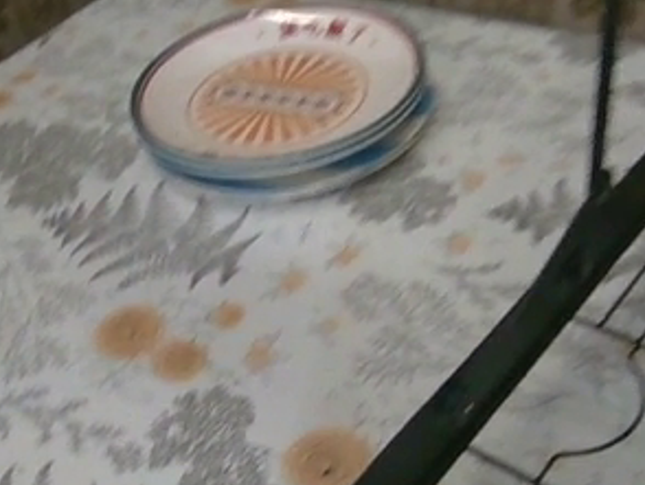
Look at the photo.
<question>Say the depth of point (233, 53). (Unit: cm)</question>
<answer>65.2 centimetres</answer>
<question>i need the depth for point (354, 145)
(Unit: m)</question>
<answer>0.533 metres</answer>
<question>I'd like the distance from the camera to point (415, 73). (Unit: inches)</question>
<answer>22.6 inches</answer>
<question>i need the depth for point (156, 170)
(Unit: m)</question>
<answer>0.595 metres</answer>
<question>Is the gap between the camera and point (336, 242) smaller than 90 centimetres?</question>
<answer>Yes</answer>
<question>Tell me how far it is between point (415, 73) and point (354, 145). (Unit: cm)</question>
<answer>7.6 centimetres</answer>
